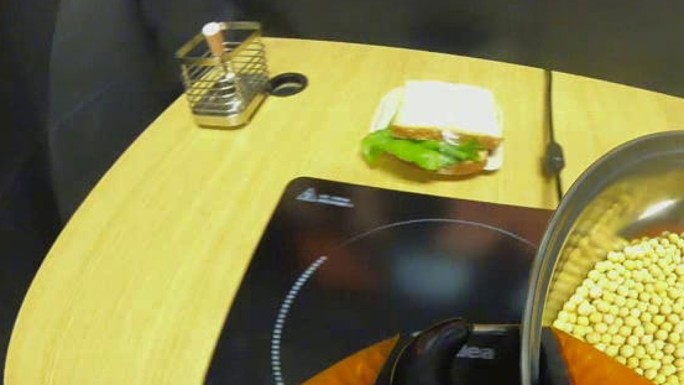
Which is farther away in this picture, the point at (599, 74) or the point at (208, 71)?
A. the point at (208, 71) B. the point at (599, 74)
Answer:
B
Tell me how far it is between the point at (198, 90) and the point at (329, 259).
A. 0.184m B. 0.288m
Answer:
B
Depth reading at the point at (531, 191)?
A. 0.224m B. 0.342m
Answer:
B
